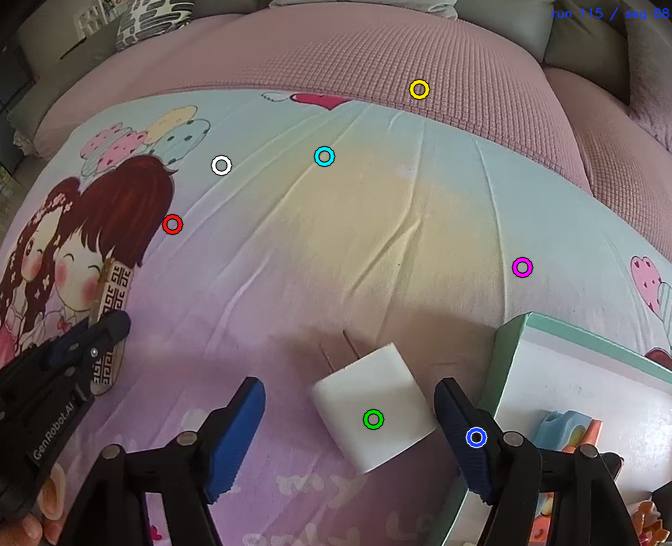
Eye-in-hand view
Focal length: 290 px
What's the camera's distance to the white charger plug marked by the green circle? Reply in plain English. 9.3 centimeters from the camera.
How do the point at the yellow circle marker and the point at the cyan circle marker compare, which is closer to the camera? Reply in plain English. The point at the cyan circle marker sits closer.
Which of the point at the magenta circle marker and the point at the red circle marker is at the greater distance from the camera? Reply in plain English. The point at the red circle marker sits farther back.
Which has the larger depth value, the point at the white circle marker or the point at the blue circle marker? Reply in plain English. I'd go with the point at the white circle marker.
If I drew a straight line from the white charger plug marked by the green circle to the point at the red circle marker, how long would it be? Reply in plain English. Around 16.6 centimeters.
